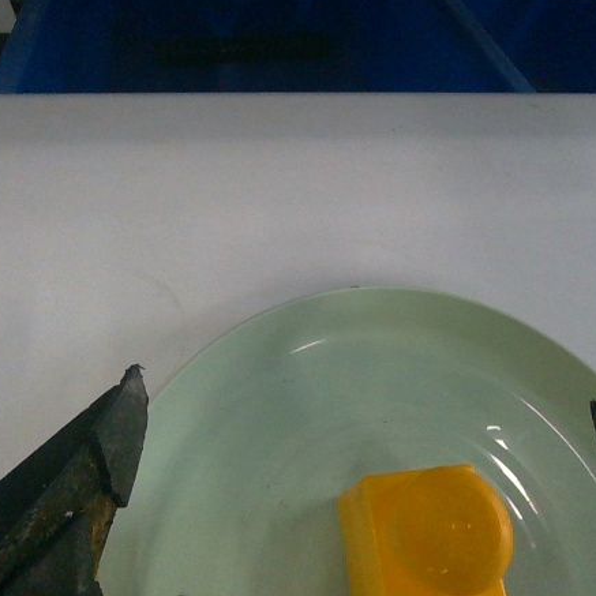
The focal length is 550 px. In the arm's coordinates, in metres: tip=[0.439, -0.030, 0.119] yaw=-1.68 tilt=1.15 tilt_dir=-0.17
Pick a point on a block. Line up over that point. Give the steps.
Block: at (431, 538)
Where the gripper would land: (321, 510)
Gap right in the picture ≈ 0.016 m
Gap up in the picture ≈ -0.017 m
Picture right, in the arm's axes = (cos(yaw), sin(yaw)) = (cos(-1.68), sin(-1.68)) = (-0.109, -0.994)
Picture up, in the arm's axes = (-sin(yaw), cos(yaw)) = (0.994, -0.109)
Move = gap right · picture right + gap up · picture up = 0.016 · (-0.109, -0.994) + (-0.017) · (0.994, -0.109) = (-0.019, -0.014) m
New position = tip + move = (0.439, -0.030) + (-0.019, -0.014) = (0.420, -0.044) m
Distance to move = √((-0.019)² + (-0.014)²) = 0.024 m
Already lined up (within 0.02 m)? 0.024 ≥ 0.02, so no
